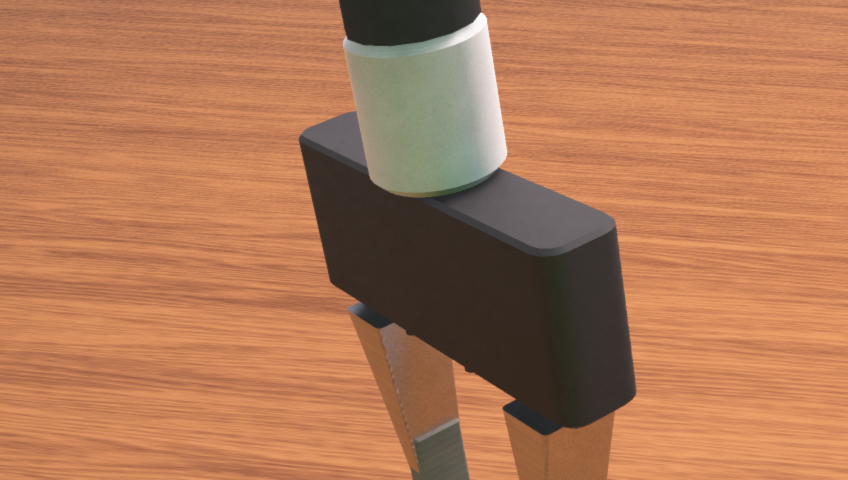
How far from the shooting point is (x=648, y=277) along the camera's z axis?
4.903 feet

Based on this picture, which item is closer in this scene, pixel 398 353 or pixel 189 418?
pixel 398 353

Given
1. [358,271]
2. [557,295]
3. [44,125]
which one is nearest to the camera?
[557,295]

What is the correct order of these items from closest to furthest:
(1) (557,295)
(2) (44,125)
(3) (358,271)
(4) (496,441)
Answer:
1. (1) (557,295)
2. (3) (358,271)
3. (4) (496,441)
4. (2) (44,125)

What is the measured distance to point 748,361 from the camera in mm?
1342

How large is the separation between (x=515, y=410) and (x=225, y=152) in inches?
54.81

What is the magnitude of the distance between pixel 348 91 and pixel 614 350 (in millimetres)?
1610

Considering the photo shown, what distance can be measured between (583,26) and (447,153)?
188.1 cm

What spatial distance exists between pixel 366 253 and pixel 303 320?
0.935m

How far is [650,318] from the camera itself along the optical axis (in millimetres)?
1416

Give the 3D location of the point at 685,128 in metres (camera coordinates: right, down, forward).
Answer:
(0.331, -0.141, 1.874)

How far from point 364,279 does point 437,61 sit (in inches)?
4.11

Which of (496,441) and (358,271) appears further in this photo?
(496,441)

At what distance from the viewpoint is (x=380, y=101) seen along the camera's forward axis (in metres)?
0.422

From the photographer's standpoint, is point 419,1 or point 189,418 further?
point 189,418

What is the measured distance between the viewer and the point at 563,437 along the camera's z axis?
43.2cm

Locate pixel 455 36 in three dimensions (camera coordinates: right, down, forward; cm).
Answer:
(0.9, -5.7, 41.5)

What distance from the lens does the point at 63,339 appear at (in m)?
1.377

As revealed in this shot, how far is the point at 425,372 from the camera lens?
0.516 meters

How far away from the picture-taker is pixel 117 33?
2.233m

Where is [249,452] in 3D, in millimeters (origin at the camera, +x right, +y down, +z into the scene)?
(-142, 173, 1207)

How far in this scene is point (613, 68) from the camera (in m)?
2.087

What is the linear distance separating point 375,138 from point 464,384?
88.9cm
